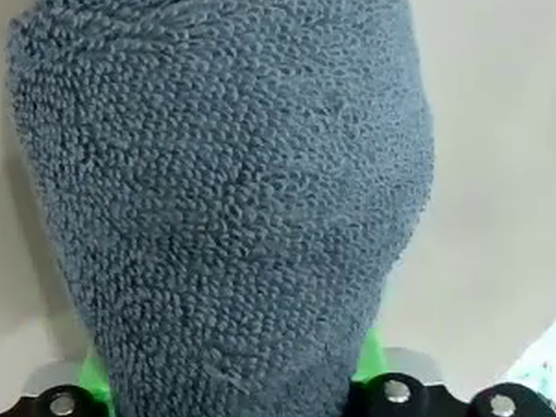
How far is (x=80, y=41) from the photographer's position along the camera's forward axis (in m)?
0.108

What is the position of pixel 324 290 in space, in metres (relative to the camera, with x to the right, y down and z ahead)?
(0.008, 0.014, 0.114)

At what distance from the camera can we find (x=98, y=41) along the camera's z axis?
107 millimetres

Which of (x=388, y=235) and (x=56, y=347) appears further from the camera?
(x=56, y=347)

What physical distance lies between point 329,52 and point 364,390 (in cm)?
6.0

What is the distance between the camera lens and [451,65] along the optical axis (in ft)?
0.775

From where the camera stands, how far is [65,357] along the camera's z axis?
0.161 metres

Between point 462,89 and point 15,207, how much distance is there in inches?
6.68

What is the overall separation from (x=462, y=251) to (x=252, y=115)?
187 mm

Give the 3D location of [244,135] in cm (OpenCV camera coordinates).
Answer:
(-0.5, -1.2, 10.7)

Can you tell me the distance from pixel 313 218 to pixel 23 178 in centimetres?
7.0

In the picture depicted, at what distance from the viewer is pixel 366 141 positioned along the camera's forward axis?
0.381ft

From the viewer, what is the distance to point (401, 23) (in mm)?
128

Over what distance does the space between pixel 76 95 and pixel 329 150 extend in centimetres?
4.4

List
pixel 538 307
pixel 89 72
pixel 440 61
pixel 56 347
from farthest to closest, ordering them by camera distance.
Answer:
pixel 538 307
pixel 440 61
pixel 56 347
pixel 89 72

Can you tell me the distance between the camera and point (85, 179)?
0.360 ft

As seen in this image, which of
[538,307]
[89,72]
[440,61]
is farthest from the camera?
[538,307]

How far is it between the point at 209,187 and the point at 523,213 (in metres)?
0.231

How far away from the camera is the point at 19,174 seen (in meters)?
0.141

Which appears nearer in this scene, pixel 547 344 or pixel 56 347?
pixel 56 347

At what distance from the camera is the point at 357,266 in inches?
4.61

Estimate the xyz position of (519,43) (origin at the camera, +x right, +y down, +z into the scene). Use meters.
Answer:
(0.104, -0.068, 0.266)

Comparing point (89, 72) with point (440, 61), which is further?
point (440, 61)
